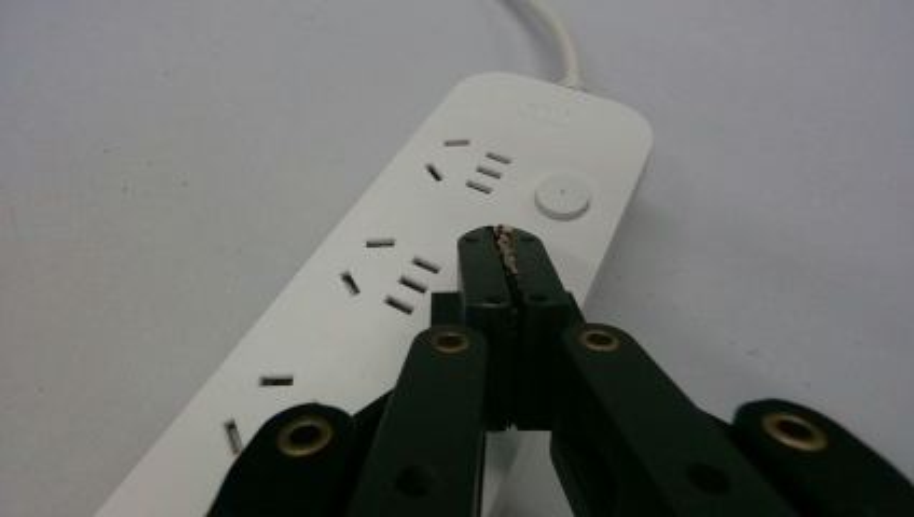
**width of the round button @ 561,199?**
0.6 inches.

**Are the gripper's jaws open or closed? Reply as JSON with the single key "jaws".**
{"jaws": "closed"}

**Can you estimate how far the round button @ 561,199 is from the power strip @ 432,203?**
1.4 inches.

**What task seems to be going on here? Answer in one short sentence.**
The gripper seems to be reaching towards the power strip, perhaps to press its round button.

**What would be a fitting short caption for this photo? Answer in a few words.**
Black gripper above a white power strip

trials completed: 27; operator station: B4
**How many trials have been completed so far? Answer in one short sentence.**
So far, 27 trials have been completed.

